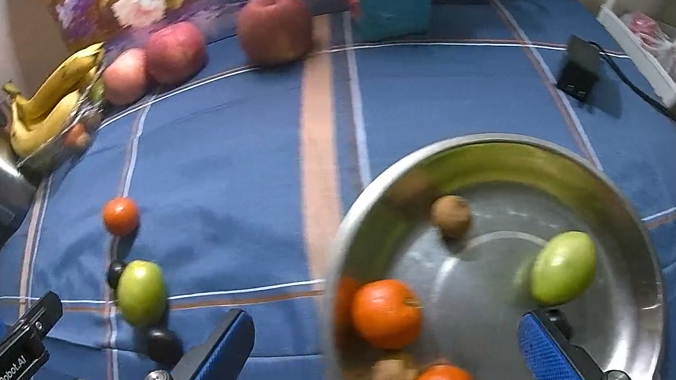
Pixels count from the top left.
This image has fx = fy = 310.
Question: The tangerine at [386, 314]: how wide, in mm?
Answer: approx. 37 millimeters

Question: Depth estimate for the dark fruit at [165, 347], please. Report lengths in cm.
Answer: approx. 16.4 centimeters

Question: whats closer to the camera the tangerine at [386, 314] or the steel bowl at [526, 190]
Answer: the tangerine

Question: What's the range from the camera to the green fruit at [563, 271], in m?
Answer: approx. 0.163 meters

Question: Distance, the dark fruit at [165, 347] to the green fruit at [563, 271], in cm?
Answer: approx. 26.3 centimeters

